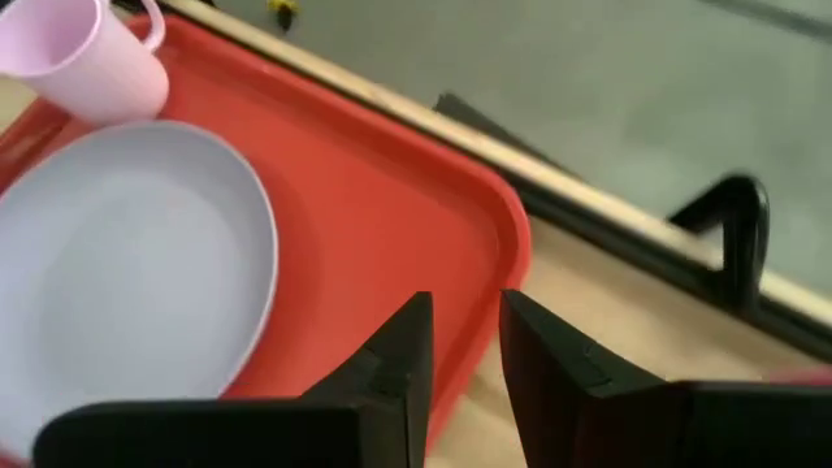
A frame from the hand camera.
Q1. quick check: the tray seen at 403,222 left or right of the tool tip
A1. Confirmed: left.

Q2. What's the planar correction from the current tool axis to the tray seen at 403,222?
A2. It's 1.0 inches left and 2.0 inches down in the gripper's frame.

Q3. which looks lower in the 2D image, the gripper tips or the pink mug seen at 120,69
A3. In the 2D image, the gripper tips appear lower than the pink mug seen at 120,69.

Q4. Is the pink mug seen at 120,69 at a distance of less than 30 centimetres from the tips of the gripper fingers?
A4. no

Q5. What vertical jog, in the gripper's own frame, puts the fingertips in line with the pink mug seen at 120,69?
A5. It's 2.5 inches up.

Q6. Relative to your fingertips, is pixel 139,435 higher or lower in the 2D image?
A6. In the 2D image, pixel 139,435 appears lower than the fingertips.

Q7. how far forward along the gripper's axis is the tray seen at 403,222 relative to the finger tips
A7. The tray seen at 403,222: 8.5 inches.

